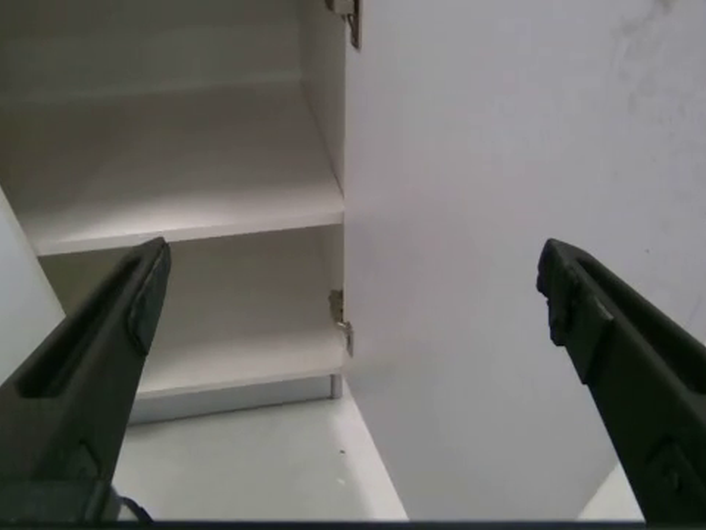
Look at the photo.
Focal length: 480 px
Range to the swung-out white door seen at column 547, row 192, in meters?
0.244m
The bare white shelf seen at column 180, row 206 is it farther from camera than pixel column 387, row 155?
Yes
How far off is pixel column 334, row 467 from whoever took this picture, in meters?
0.720m
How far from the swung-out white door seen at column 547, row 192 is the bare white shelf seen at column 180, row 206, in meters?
0.443m
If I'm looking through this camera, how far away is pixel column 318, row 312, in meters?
0.778m
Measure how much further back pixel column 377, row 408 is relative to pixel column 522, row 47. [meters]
0.378m
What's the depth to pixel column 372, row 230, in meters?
0.495m
